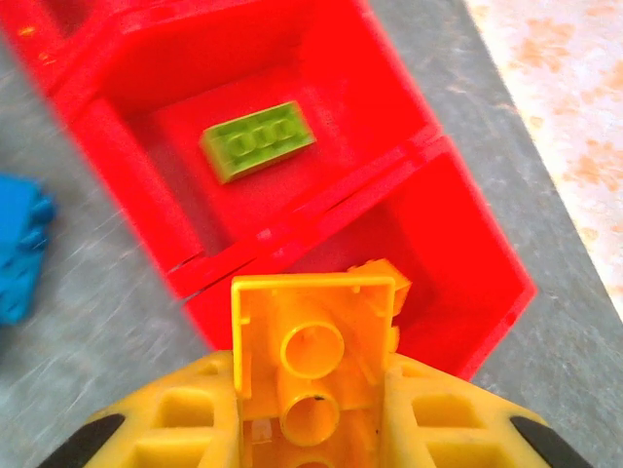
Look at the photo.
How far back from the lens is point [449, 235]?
26.2 cm
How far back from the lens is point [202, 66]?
22.6 cm
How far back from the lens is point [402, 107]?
24.0 cm
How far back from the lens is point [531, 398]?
33.2 cm
